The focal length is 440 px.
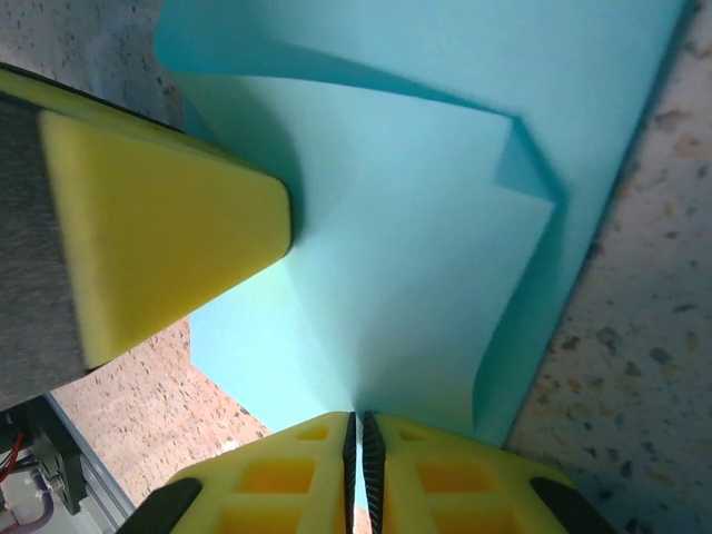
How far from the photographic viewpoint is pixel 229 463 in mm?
67

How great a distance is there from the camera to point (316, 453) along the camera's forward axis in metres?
0.070

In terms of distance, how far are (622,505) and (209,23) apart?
0.369 feet

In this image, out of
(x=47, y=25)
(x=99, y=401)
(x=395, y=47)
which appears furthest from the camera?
(x=99, y=401)

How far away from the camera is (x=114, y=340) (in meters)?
0.063

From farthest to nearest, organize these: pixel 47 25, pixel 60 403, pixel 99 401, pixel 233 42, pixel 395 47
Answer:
pixel 60 403, pixel 99 401, pixel 47 25, pixel 233 42, pixel 395 47

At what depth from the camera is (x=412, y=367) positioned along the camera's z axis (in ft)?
0.262

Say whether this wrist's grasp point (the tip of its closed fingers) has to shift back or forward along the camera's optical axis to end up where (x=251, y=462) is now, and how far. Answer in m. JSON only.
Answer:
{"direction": "back", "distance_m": 0.024}

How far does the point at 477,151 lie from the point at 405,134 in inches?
0.48

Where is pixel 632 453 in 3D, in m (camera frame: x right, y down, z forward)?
(0.038, 0.025, 0.060)

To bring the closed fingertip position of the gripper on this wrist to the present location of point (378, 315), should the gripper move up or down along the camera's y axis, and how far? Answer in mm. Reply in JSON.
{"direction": "up", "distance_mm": 26}

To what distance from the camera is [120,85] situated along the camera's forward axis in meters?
0.121

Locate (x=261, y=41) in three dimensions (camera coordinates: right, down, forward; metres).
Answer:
(-0.018, -0.043, 0.081)

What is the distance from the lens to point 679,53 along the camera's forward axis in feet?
0.151

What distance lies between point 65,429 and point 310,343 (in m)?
0.277

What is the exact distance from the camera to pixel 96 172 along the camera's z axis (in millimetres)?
57

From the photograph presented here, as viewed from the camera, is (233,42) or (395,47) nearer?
(395,47)

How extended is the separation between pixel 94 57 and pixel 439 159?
11.9 cm

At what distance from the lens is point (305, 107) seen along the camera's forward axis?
0.077 metres

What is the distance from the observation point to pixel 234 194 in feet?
0.238

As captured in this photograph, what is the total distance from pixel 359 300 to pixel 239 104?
0.047m

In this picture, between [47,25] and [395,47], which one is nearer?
[395,47]

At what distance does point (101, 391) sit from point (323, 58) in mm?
207

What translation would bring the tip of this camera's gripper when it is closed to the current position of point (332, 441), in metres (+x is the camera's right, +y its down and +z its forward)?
(-0.006, -0.005, -0.018)

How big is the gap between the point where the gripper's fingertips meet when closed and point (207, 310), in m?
0.058

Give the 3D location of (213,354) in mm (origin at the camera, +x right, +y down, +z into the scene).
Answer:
(-43, 24, 128)

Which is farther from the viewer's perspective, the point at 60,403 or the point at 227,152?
the point at 60,403
